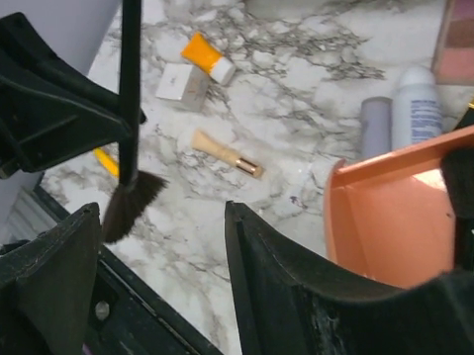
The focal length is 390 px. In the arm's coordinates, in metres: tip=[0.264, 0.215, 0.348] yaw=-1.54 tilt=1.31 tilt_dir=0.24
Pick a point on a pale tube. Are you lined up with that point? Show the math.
Pale tube: pixel (203, 142)
Going straight down, the gripper lands at: (374, 270)
Error right in the picture ≈ -0.194 m
Error up in the picture ≈ 0.191 m
Picture right, in the arm's axes = (cos(yaw), sin(yaw)) = (cos(-1.54), sin(-1.54)) = (0.031, -1.000)
Picture up, in the arm's axes = (-sin(yaw), cos(yaw)) = (1.000, 0.031)
Move = error right × picture right + error up × picture up = -0.194 × (0.031, -1.000) + 0.191 × (1.000, 0.031) = (0.185, 0.200) m
Target = tip + move = (0.264, 0.215) + (0.185, 0.200) = (0.449, 0.415) m
Distance to move = √(0.185² + 0.200²) = 0.272 m
Lined up (within 0.02 m)? 0.272 ≥ 0.02, so no
